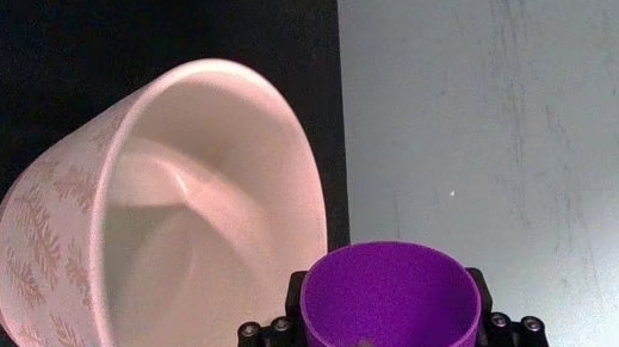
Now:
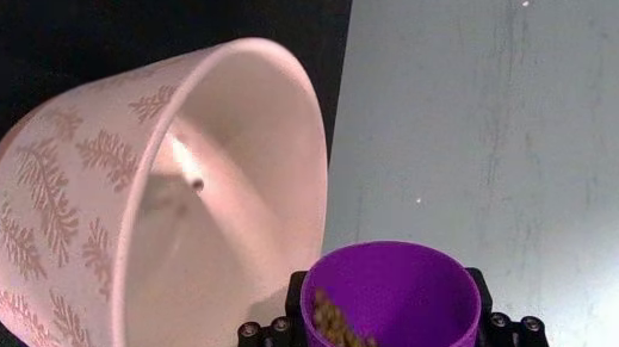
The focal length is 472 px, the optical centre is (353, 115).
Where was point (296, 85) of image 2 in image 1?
[262, 97]
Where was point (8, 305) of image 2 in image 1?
[27, 337]
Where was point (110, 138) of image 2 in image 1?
[77, 170]
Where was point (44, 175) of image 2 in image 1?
[33, 215]
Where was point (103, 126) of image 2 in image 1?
[72, 162]
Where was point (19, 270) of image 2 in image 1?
[26, 302]
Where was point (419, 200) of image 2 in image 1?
[453, 193]
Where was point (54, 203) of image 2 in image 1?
[41, 236]
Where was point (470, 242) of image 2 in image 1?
[512, 225]
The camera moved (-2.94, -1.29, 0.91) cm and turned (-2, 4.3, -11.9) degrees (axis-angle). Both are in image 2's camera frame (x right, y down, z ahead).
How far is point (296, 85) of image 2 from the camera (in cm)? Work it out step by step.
Same point in image 1: (262, 97)
Lens distortion: small
With the camera's turn undone = (262, 97) rotated by (2, -4.3, 11.9) degrees = (232, 58)
Disparity in x = 232 - 296 = -64 px
Pixels from centre = 232 - 353 = -121 px
Depth = (focal length * move right - pixels from centre * move ahead) / disparity = (472 * (-2.94) - (-121) * 0.91) / (-64) = (-1387.68 - (-110.11)) / (-64) = -1277.57 / (-64) = 20.0 cm
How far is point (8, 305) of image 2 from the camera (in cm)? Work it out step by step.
Same point in image 1: (27, 337)
Lens distortion: small
With the camera's turn undone = (27, 337) rotated by (2, -4.3, 11.9) degrees = (-63, 251)
Disparity in x = -63 - 8 = -71 px
Pixels from centre = -63 - 353 = -416 px
Depth = (focal length * move right - pixels from centre * move ahead) / disparity = (472 * (-2.94) - (-416) * 0.91) / (-71) = (-1387.68 - (-378.56)) / (-71) = -1009.12 / (-71) = 14.2 cm
